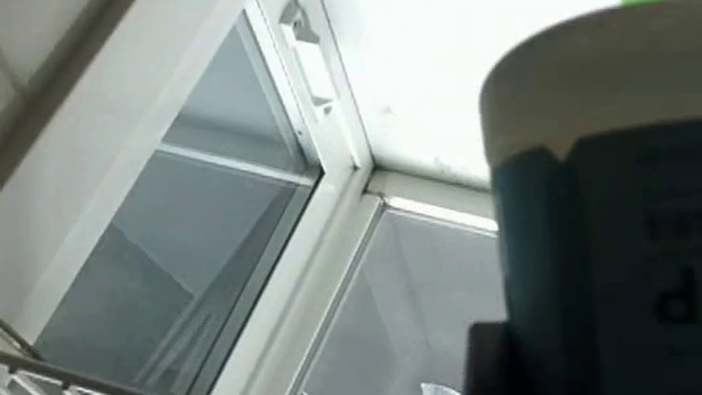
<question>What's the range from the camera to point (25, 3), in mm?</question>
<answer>About 462 mm</answer>
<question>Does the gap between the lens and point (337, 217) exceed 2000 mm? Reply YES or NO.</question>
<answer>NO</answer>
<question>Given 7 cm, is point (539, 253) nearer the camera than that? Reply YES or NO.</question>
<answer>NO</answer>
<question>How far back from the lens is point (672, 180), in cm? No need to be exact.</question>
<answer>About 13 cm</answer>
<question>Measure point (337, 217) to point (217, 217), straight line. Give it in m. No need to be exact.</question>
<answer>About 0.12 m</answer>
